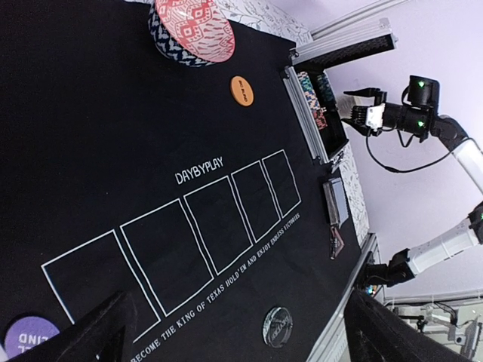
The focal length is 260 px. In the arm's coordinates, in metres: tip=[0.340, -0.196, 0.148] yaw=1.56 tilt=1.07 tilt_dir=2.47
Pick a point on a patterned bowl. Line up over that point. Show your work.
Patterned bowl: pixel (192, 33)
Where the gripper would land: (113, 277)
Offset right in the image ≈ 0.045 m
Offset up in the image ≈ 0.293 m
Image right, in the arm's axes = (cos(yaw), sin(yaw)) = (cos(1.56), sin(1.56)) = (0.011, 1.000)
Image up, in the arm's axes = (-sin(yaw), cos(yaw)) = (-1.000, 0.011)
Move = offset right × image right + offset up × image up = 0.045 × (0.011, 1.000) + 0.293 × (-1.000, 0.011) = (-0.293, 0.048) m
Goal = tip + move = (0.340, -0.196) + (-0.293, 0.048) = (0.047, -0.148) m
Distance to move = √((-0.293)² + 0.048²) = 0.297 m
Lined up to begin with (within 0.02 m)? 0.297 ≥ 0.02, so no
